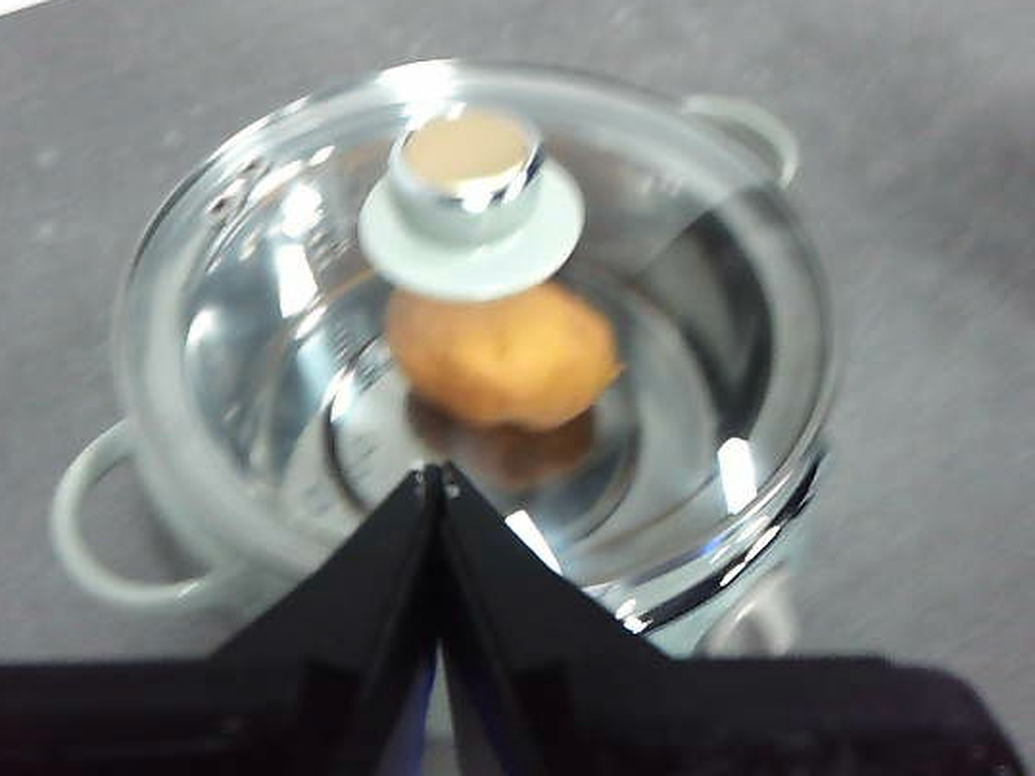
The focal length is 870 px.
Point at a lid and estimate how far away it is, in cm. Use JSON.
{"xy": [469, 248], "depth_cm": 25.5}
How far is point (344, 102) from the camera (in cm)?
37.5
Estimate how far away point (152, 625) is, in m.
0.386
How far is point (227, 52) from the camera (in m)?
0.642
